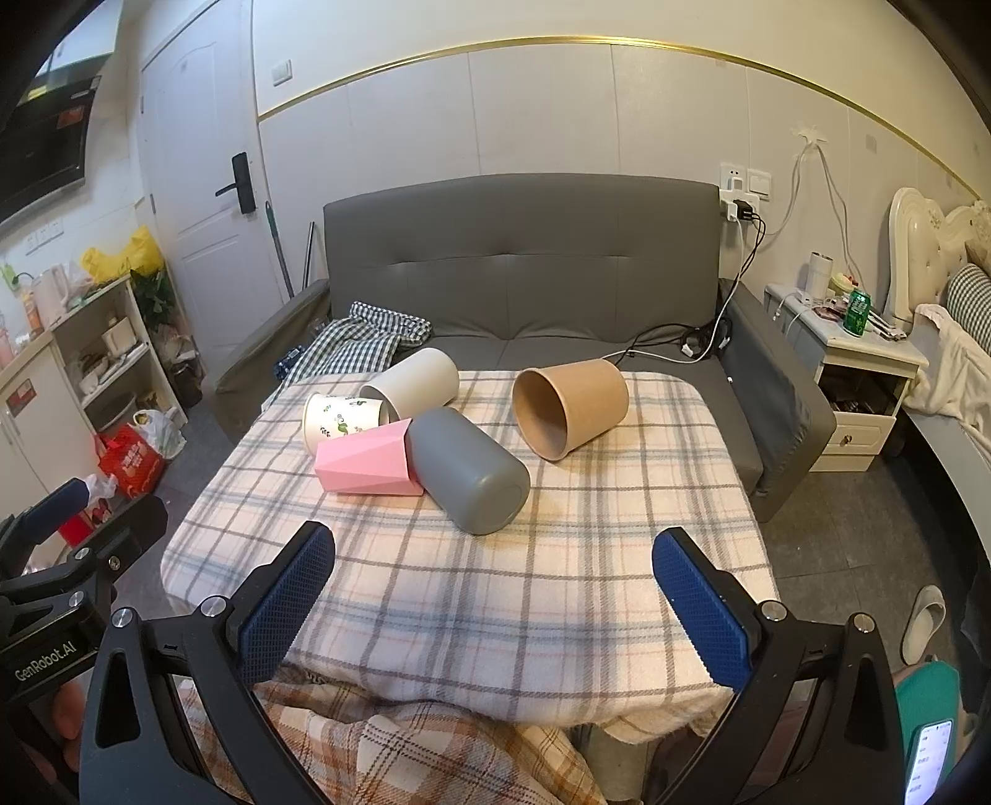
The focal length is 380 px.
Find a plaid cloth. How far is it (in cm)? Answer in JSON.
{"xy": [545, 622], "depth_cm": 23.5}
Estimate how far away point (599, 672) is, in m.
0.199
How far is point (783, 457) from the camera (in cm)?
54.7
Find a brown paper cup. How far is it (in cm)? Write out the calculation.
Pixel: (545, 412)
Opposite edges: (515, 418), (628, 402)
Span in pixels = sqrt((628 - 515)**2 + (418 - 402)**2) = 114 px
Actual span ~ 11.5 cm
Distance = focal length * actual span / span in pixels = 380 * 11.5 / 114 = 38.3 cm
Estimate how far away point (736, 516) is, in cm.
28.3
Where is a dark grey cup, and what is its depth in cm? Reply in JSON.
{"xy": [466, 470], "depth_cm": 27.9}
